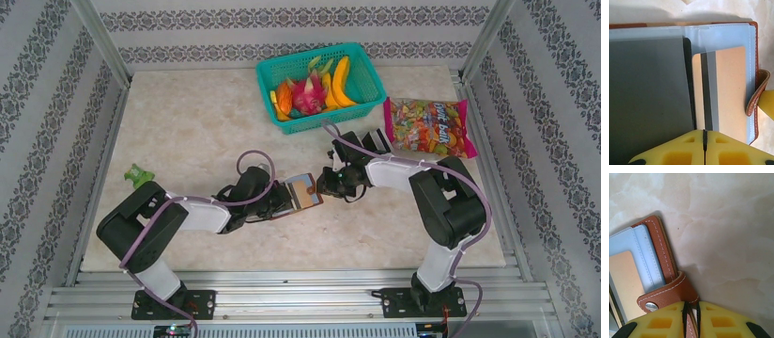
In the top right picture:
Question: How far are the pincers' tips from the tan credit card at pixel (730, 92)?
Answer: 0.045 meters

